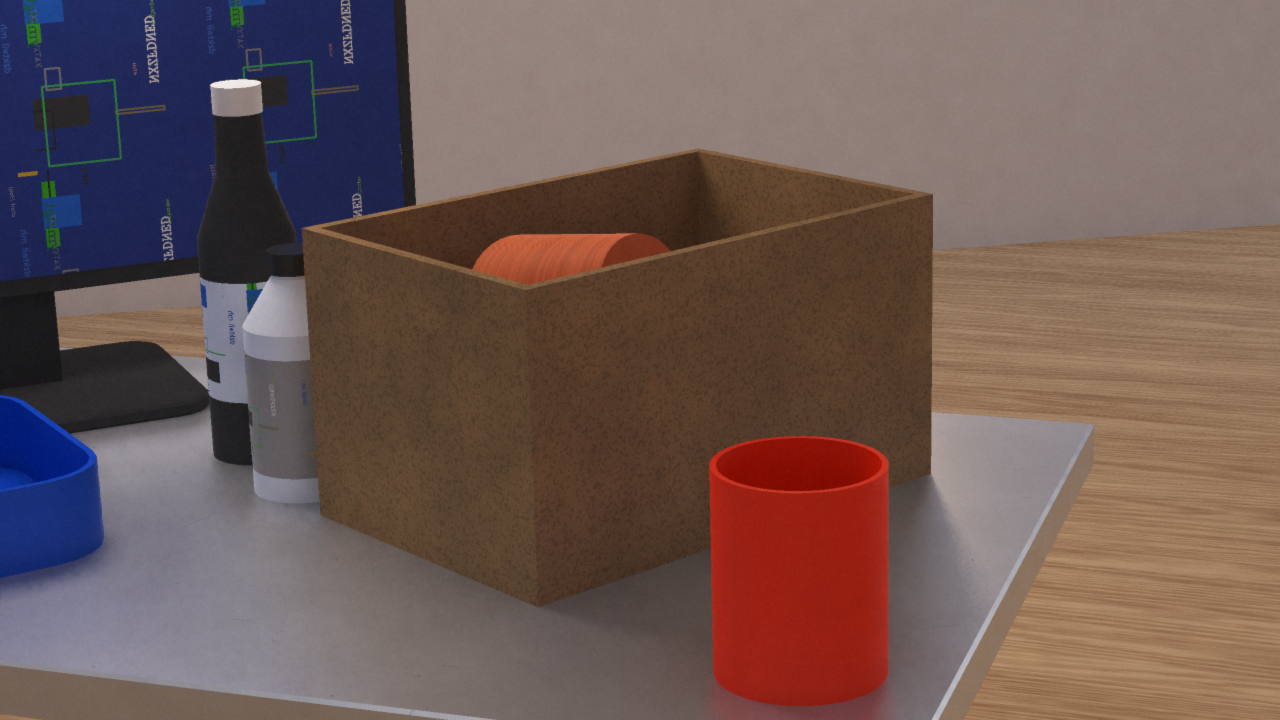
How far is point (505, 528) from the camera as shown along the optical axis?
1.295 m

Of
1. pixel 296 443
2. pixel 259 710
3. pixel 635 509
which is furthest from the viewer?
pixel 296 443

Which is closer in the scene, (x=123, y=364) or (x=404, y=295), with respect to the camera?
(x=404, y=295)

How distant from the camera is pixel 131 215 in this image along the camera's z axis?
5.443ft

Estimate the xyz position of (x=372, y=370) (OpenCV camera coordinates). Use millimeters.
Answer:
(-147, 6, 1360)

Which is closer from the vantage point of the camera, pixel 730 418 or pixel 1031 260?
pixel 730 418

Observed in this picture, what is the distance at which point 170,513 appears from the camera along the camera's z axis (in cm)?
144.3

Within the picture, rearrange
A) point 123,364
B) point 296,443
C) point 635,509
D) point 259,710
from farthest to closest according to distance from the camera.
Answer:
point 123,364 > point 296,443 > point 635,509 > point 259,710

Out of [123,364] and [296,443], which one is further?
[123,364]

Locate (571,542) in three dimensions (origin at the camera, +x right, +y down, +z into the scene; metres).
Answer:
(-0.036, 0.095, 1.294)

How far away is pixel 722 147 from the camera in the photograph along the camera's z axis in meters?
4.453

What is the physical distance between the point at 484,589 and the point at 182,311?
307.9cm

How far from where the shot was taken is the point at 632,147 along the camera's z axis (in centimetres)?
441.9

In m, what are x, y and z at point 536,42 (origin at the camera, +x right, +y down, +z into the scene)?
(-0.181, -0.554, 4.332)

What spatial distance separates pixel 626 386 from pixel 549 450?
0.058 meters

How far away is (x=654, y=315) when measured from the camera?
130.2cm

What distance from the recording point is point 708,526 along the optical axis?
135.9 centimetres

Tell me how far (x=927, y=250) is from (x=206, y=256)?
0.432 meters

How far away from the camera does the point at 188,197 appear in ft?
5.488

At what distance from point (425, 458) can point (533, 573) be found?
0.099 metres

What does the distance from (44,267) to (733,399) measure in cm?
53.7

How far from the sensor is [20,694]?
4.061 feet

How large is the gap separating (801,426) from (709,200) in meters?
0.225
